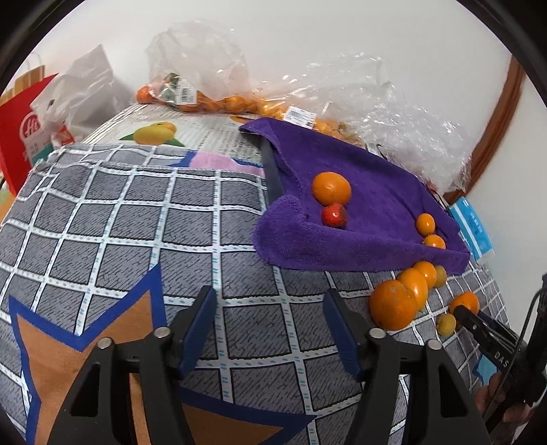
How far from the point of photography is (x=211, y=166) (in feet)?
0.65

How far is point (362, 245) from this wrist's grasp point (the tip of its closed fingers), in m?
0.08

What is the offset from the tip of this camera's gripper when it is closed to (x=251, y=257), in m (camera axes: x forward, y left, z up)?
(0.014, 0.013, 0.021)

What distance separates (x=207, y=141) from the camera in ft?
0.77

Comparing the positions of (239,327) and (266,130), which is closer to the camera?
(239,327)

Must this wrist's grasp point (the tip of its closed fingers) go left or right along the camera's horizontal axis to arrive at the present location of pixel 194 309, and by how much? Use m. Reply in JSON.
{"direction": "left", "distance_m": 0.035}

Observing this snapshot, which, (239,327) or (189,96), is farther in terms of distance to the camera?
(189,96)

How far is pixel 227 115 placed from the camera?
30.8 cm

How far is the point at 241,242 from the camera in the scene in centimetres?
14.9

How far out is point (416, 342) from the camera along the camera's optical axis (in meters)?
0.14

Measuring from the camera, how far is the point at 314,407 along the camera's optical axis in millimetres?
87

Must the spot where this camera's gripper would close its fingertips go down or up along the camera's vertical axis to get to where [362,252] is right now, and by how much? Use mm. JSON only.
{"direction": "up", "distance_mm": 24}

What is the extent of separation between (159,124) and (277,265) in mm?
247

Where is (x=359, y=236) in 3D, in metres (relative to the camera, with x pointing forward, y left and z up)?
(0.142, -0.064, 0.001)

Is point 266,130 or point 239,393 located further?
point 266,130

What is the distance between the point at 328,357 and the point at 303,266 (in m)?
0.07

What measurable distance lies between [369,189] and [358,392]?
0.27 m

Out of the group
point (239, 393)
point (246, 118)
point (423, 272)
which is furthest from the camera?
point (246, 118)

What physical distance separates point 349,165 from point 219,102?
0.803ft

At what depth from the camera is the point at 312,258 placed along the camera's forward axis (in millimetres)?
144

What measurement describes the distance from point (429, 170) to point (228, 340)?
0.50 metres

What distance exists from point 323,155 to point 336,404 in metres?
0.30

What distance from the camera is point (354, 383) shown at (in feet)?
0.33

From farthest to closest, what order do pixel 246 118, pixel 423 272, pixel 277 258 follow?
1. pixel 246 118
2. pixel 423 272
3. pixel 277 258

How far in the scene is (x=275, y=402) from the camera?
0.09m

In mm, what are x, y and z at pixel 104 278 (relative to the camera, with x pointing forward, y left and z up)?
(99, 103, -25)

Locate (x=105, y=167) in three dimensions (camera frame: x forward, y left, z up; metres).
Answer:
(0.148, 0.159, 0.068)
